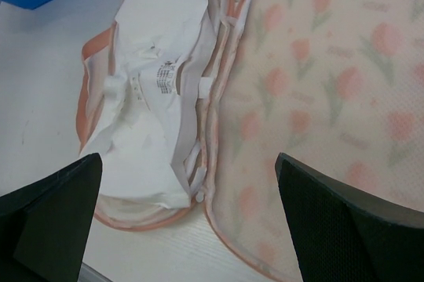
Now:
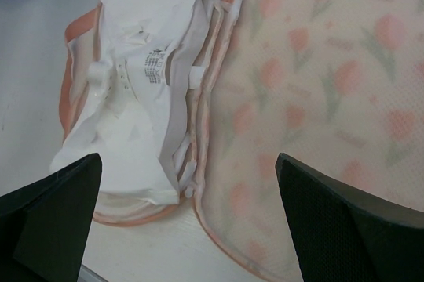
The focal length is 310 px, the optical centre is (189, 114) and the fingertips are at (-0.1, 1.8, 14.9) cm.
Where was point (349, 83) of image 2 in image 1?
[350, 88]
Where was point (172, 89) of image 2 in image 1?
[182, 98]
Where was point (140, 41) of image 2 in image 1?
[152, 55]
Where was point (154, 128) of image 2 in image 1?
[166, 135]
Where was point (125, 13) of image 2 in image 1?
[138, 31]
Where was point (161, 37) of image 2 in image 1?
[171, 51]
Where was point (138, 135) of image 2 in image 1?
[151, 143]
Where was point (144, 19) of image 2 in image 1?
[156, 36]
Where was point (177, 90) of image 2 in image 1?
[187, 99]
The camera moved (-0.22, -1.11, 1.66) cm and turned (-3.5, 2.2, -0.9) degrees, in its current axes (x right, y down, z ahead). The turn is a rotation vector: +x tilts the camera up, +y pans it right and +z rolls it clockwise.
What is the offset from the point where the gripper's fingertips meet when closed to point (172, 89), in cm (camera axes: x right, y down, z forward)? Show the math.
Same point in image 1: (182, 98)
Lens distortion: small
With the camera's turn undone = (182, 98) rotated by (3.5, -2.2, 0.9) degrees = (170, 79)
Shift in y = 79 - 89 = -10 px
Pixels from centre = 79 - 114 = -35 px
Depth = (focal length * move down - pixels from centre * move ahead) / shift = (310 * (-1.11) - (-35) * 1.66) / (-10) = (-344.1 - (-58.1)) / (-10) = -286 / (-10) = 28.6 cm
Right of the camera = (x - centre x) * depth / focal length = (172 - 189) * 28.6 / 310 = -1.6 cm
Down from the camera = (y - centre y) * depth / focal length = (89 - 114) * 28.6 / 310 = -2.3 cm
Offset = (right, down, depth) - fingertips = (-1.6, -2.3, 28.6) - (-0.1, 1.8, 14.9) = (-1.5, -4.1, 13.7) cm
Would the fingertips close on that exact spot? no
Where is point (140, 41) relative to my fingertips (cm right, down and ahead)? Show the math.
Same point in image 1: (152, 55)
Lens distortion: small
With the camera's turn undone = (152, 55) rotated by (3.5, -2.2, 0.9) degrees = (140, 34)
Shift in y = 34 - 41 = -7 px, too small to triangulate
Depth: about 32.0 cm
Right of the camera = (x - centre x) * depth / focal length = (140 - 189) * 32.0 / 310 = -5.1 cm
Down from the camera = (y - centre y) * depth / focal length = (41 - 114) * 32.0 / 310 = -7.5 cm
Offset = (right, down, depth) - fingertips = (-5.1, -7.5, 32.0) - (-0.1, 1.8, 14.9) = (-5.0, -9.3, 17.1) cm
Would the fingertips close on that exact spot? no
